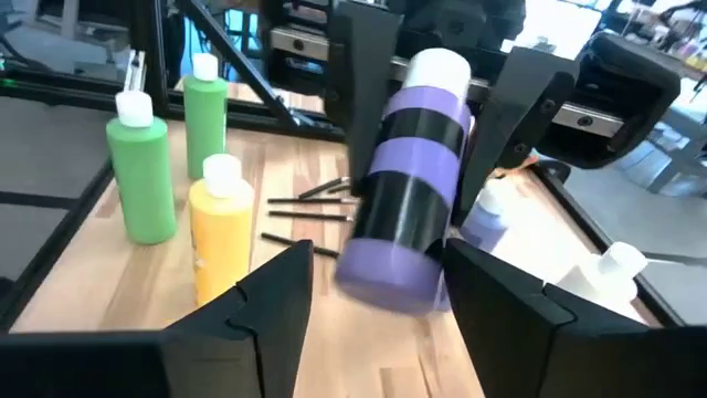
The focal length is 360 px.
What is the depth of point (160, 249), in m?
0.39
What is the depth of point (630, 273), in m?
0.29
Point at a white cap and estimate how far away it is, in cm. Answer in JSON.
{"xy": [438, 67], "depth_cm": 13.5}
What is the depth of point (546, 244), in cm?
55.7
